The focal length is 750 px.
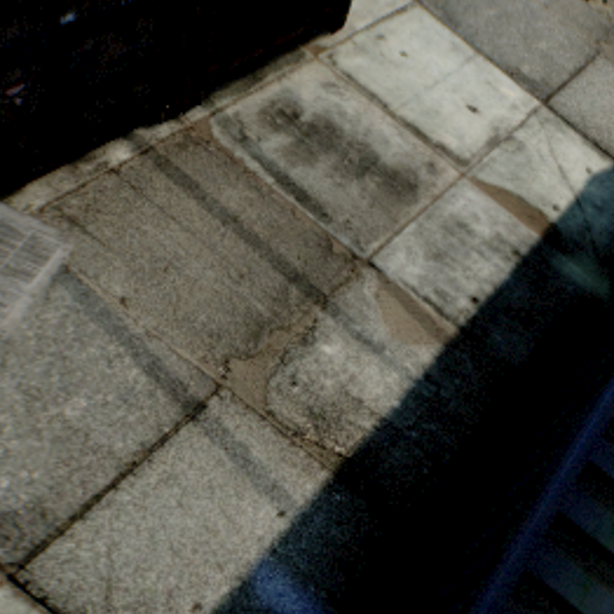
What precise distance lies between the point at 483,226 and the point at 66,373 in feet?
14.3

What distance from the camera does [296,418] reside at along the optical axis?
19.8 ft

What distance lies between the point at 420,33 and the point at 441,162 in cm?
219

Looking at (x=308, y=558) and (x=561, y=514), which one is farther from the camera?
(x=308, y=558)

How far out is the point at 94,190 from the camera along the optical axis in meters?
6.93

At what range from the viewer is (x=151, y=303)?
6382 millimetres

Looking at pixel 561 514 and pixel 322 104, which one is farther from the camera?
pixel 322 104

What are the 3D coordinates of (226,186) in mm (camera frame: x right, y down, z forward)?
(-659, -1044, 7335)

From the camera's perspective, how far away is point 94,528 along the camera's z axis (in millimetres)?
5203

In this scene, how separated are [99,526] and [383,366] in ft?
8.51

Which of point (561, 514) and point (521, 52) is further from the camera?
point (521, 52)

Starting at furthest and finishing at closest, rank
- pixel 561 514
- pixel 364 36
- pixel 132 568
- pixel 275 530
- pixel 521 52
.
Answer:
pixel 521 52, pixel 364 36, pixel 275 530, pixel 132 568, pixel 561 514

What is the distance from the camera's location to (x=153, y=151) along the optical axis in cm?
737

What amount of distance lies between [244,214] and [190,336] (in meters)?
1.44

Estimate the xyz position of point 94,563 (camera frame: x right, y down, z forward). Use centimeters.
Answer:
(-134, 169, 506)

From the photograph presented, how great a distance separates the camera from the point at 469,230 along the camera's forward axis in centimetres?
783

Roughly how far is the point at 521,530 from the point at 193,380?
3.90 meters

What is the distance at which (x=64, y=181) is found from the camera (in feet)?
22.7

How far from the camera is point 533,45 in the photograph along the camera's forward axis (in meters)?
10.3

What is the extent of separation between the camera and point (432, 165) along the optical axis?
8277 millimetres

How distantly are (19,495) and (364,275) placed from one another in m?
3.40

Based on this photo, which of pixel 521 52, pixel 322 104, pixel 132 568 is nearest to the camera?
pixel 132 568

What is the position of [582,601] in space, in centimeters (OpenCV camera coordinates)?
(99, 107, 248)
